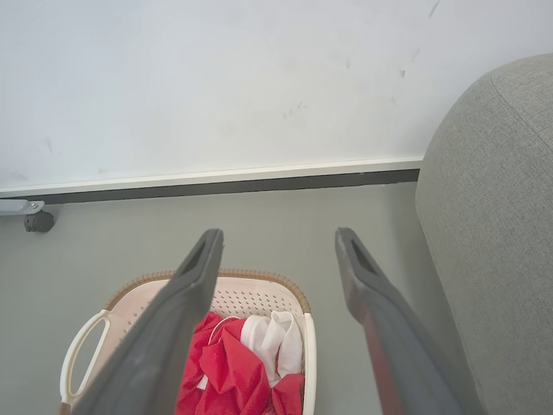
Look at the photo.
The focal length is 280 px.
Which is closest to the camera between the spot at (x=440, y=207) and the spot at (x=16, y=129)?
the spot at (x=440, y=207)

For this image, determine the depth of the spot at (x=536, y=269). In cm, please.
approx. 20.4 centimeters

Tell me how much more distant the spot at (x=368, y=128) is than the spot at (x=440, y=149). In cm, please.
approx. 17.2 centimeters

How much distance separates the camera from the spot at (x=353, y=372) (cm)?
approx. 40.1 centimeters

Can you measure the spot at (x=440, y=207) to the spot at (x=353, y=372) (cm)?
approx. 27.3 centimeters

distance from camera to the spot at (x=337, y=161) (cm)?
approx. 60.4 centimeters

